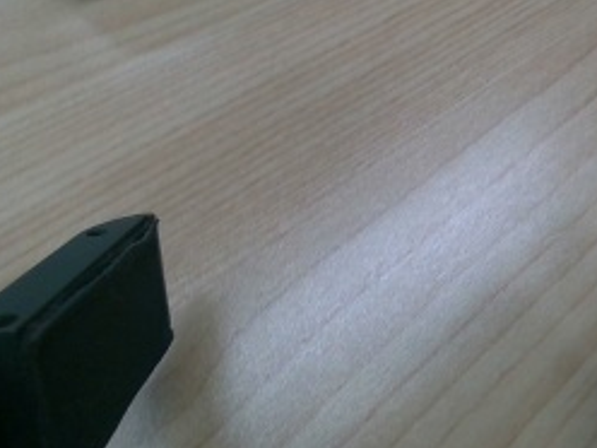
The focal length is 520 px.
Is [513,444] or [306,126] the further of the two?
[306,126]

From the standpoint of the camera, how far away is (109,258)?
8.1 cm

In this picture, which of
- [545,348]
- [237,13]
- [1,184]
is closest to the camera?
[545,348]

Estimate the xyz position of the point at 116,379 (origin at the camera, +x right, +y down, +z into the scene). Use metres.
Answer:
(-0.027, 0.023, 0.080)

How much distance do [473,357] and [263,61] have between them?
0.093 m

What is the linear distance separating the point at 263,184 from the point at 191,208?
0.057 feet

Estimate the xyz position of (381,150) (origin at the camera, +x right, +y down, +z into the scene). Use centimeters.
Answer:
(2.1, -1.8, 12.7)

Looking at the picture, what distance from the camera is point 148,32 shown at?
5.93 inches

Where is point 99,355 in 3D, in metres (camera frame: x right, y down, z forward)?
(-0.027, 0.018, 0.076)

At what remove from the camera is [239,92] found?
13.8 centimetres

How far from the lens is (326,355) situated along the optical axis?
10.5 centimetres

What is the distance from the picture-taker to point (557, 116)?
0.127 meters

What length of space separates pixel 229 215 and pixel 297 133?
2.7 cm

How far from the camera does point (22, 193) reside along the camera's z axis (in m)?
0.129

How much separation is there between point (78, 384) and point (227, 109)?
0.082 m

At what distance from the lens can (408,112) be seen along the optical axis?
132 millimetres

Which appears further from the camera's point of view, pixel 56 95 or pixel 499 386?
pixel 56 95

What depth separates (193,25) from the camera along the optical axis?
0.151 m

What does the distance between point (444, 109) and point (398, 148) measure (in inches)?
0.67

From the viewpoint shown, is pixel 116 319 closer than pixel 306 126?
Yes

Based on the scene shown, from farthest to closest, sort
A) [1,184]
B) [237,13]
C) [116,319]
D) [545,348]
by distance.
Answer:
[237,13], [1,184], [545,348], [116,319]

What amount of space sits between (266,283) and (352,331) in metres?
0.021

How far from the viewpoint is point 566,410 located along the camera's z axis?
0.096 m
